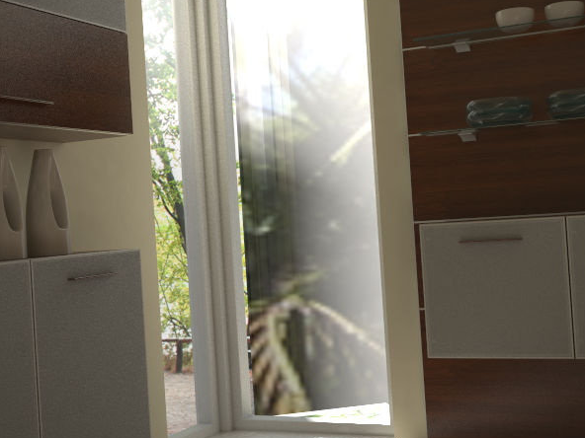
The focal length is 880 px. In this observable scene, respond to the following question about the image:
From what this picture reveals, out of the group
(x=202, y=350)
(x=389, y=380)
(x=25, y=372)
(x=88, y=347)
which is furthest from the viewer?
(x=202, y=350)

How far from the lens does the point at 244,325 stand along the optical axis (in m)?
4.67

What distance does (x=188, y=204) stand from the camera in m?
4.56

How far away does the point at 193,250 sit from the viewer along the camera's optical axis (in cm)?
457

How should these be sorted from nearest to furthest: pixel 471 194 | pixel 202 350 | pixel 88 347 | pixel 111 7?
pixel 88 347
pixel 111 7
pixel 471 194
pixel 202 350

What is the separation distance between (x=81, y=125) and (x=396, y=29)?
1655 millimetres

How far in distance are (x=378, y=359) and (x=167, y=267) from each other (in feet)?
3.72

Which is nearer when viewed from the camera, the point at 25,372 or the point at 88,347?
the point at 25,372

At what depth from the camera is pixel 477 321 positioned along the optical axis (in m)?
3.58

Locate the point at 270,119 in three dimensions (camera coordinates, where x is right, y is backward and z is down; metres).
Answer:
(-0.11, -4.57, -0.52)

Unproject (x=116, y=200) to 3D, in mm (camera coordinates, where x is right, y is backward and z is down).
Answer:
(-759, -3864, -80)

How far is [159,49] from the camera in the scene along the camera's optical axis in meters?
4.41

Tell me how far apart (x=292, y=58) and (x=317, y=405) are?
178 cm

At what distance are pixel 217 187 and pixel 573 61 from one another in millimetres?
1959

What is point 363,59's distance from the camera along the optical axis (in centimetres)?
432

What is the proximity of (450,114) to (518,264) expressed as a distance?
0.83 metres

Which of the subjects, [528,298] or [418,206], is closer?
[528,298]

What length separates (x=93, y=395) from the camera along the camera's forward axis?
124 inches

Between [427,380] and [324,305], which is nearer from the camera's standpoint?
[427,380]

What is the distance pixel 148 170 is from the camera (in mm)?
4083

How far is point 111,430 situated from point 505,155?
2.01 meters

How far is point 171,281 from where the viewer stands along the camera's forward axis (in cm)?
439

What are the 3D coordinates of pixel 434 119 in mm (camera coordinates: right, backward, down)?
(654, -3995, -458)
